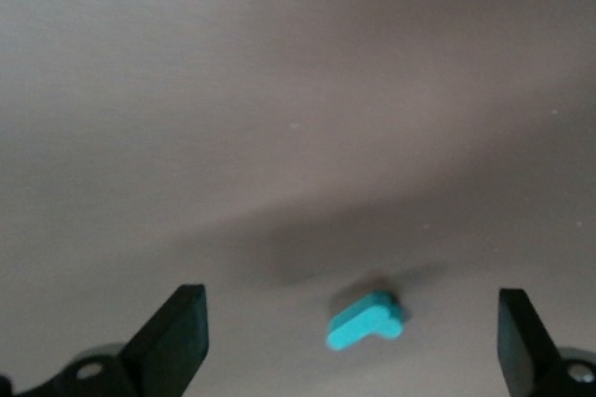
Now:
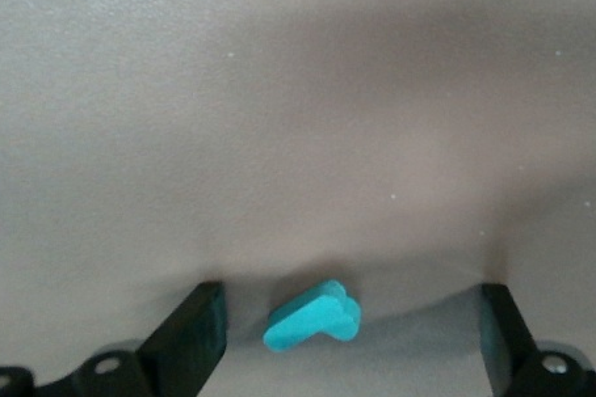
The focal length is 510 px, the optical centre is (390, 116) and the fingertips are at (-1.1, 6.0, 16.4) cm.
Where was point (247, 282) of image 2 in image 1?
[306, 294]
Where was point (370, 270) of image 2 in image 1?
[408, 278]
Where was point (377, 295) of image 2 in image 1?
[417, 300]
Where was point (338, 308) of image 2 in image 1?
[386, 314]
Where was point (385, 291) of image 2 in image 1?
[423, 297]
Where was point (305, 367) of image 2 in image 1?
[360, 363]
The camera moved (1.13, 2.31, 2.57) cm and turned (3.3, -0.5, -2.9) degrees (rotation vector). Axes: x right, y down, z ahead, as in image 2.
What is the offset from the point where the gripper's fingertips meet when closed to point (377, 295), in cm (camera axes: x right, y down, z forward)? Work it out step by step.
Same point in image 1: (417, 300)
Lens distortion: small
Without the rotation = (417, 300) rotated by (-3.3, 0.5, 2.9) degrees = (412, 335)
Parallax in y = 335 - 295 = 40 px
Pixels from centre = 335 - 116 = 219 px
Depth = (focal length * move down - pixels from centre * move ahead) / parallax = (510 * 2.31 - 219 * 2.57) / 40 = (1178.1 - 562.83) / 40 = 615.27 / 40 = 15.4 cm
Right of the camera = (x - centre x) * depth / focal length = (377 - 390) * 15.4 / 510 = -0.4 cm
Down from the camera = (y - centre y) * depth / focal length = (295 - 116) * 15.4 / 510 = 5.4 cm
From the fingertips = (right, down, depth) - fingertips = (-0.4, 5.4, 15.4) - (-1.1, 6.0, 16.4) = (0.7, -0.6, -1.0) cm
Between the fingers? yes
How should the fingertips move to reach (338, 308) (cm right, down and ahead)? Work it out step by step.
Same point in image 1: (386, 314)
Lens distortion: small
Without the rotation = (386, 314) rotated by (-3.3, 0.5, 2.9) degrees = (379, 348)
Parallax in x = 379 - 338 = 41 px
Pixels from centre = 379 - 390 = -11 px
Depth = (focal length * move right - pixels from centre * move ahead) / parallax = (510 * 1.13 - (-11) * 2.57) / 41 = (576.3 - (-28.27)) / 41 = 604.57 / 41 = 14.7 cm
Right of the camera = (x - centre x) * depth / focal length = (338 - 390) * 14.7 / 510 = -1.5 cm
Down from the camera = (y - centre y) * depth / focal length = (308 - 116) * 14.7 / 510 = 5.5 cm
From the fingertips = (right, down, depth) - fingertips = (-1.5, 5.5, 14.7) - (-1.1, 6.0, 16.4) = (-0.4, -0.5, -1.7) cm
Between the fingers? yes
